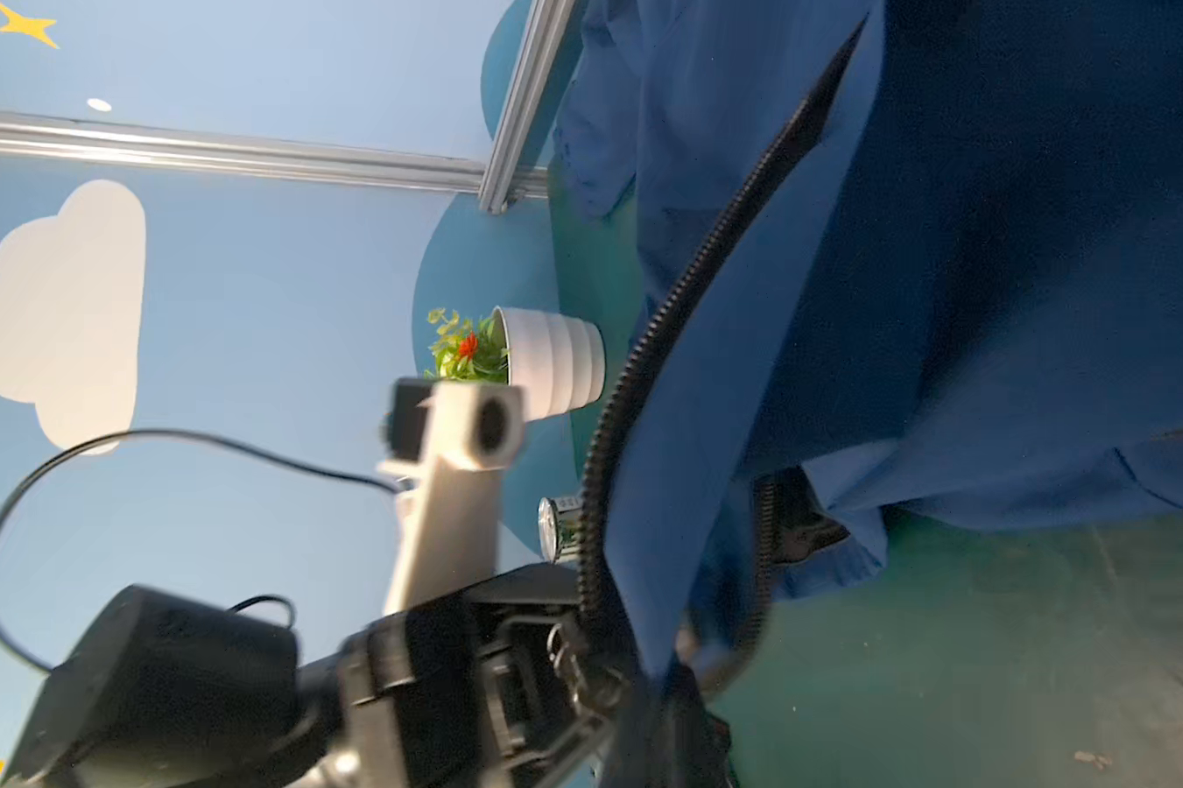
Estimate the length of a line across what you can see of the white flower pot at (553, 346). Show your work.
Real span ≈ 10.6 cm
Opposite edges: (545, 313), (565, 411)
Span in the image = √((565 − 545)² + (411 − 313)²) = 100 px
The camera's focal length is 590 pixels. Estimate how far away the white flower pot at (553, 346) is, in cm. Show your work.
Depth = focal length × real span ÷ span in the image = 590 × 10.6 ÷ 100 = 62.5 cm
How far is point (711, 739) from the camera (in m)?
0.077
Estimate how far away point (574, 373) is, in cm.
66.3
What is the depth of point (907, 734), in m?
0.298
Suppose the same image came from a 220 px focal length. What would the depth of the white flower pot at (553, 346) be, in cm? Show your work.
Depth = focal length × real span ÷ span in the image = 220 × 10.6 ÷ 100 = 23.3 cm
